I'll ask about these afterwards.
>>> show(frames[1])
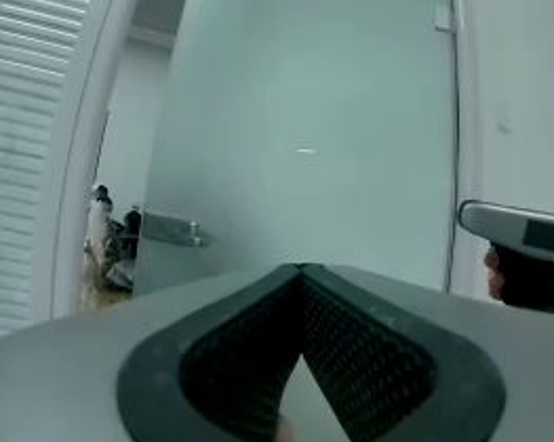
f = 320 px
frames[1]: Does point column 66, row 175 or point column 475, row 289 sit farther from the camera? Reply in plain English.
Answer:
It would be point column 475, row 289.
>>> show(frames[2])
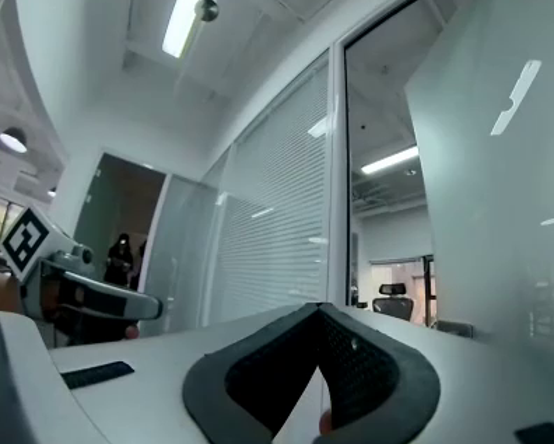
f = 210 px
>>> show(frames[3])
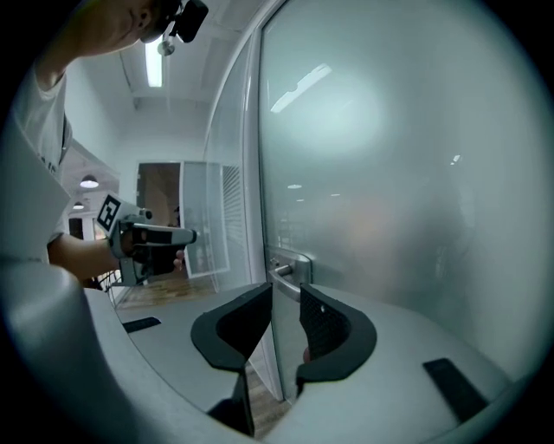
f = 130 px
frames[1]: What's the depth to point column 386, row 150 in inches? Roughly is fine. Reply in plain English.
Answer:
Depth: 28 inches.
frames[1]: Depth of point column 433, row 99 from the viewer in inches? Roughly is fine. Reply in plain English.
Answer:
30 inches.
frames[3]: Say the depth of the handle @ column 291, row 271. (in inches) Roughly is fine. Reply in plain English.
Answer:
The camera is 10 inches from the handle @ column 291, row 271.
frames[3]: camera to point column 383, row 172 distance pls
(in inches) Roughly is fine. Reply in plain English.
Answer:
I'd estimate 5 inches.
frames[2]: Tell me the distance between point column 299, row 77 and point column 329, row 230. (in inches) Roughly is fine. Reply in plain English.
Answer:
About 38 inches, straight-line.
